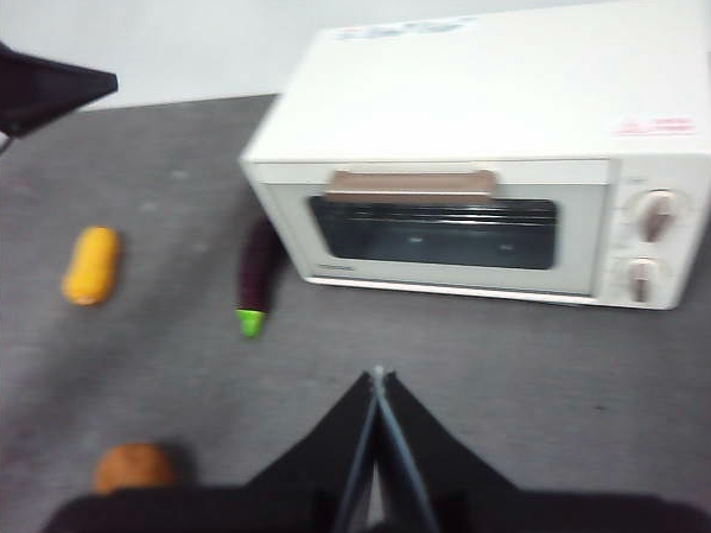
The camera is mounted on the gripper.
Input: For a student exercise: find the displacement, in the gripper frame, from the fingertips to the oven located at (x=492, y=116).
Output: 85 mm right, then 40 mm up, then 330 mm forward
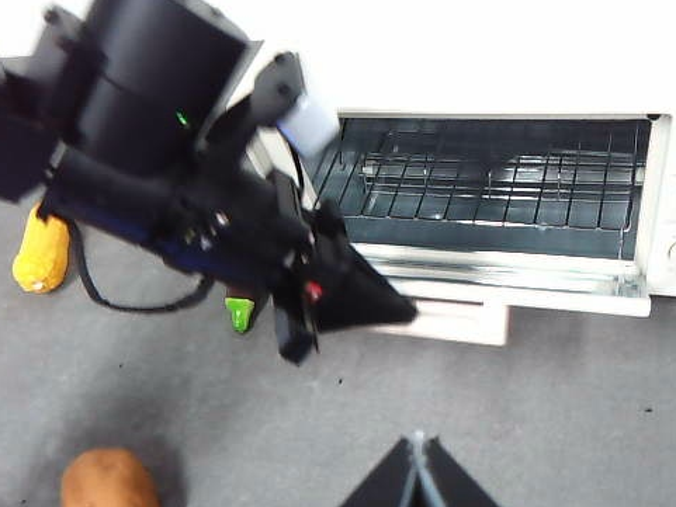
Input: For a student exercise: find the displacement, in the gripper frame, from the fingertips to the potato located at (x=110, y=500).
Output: 221 mm left, then 204 mm down, then 272 mm forward
